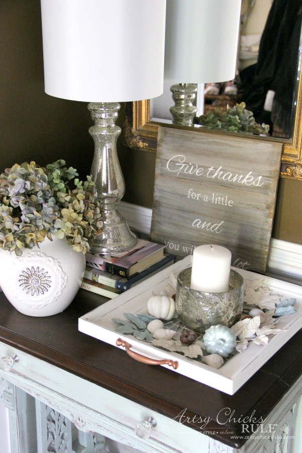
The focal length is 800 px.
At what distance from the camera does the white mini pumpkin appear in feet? 5.5 ft
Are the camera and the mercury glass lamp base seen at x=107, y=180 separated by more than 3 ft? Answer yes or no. yes
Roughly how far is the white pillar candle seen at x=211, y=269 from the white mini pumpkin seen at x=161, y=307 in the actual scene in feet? 0.5 ft
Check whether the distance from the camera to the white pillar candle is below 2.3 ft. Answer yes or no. no
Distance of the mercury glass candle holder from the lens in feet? 5.3 ft
